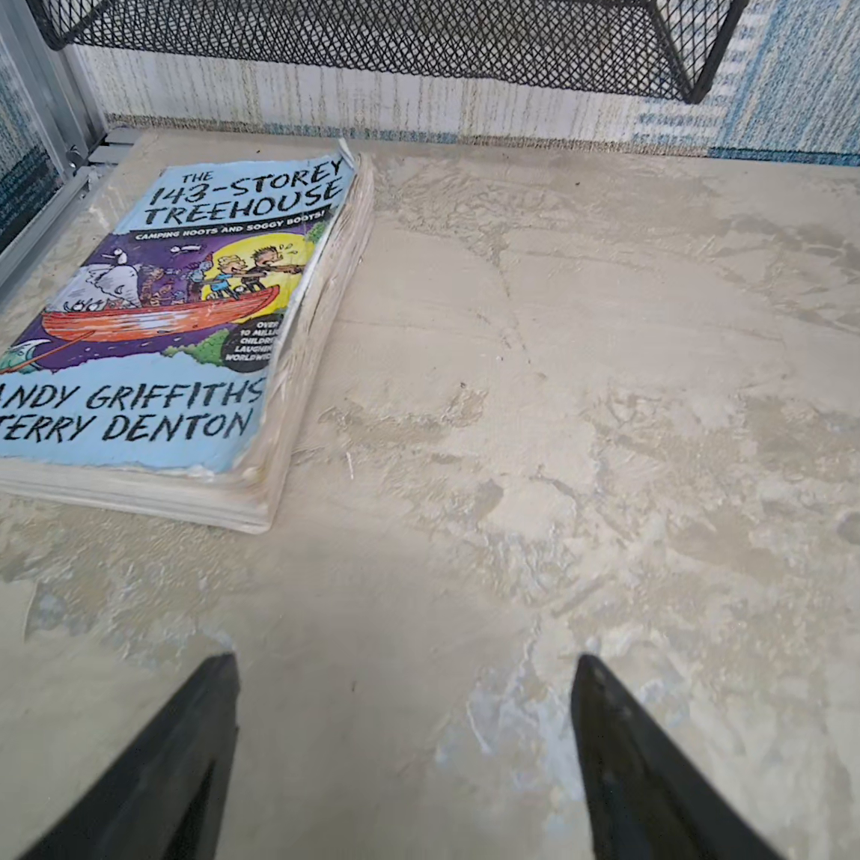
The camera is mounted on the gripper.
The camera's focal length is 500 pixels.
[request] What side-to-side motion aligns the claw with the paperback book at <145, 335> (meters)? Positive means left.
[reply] 0.105
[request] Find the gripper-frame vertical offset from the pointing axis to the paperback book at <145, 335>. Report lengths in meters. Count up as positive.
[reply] 0.017
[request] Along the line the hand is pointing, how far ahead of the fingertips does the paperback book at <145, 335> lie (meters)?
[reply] 0.132
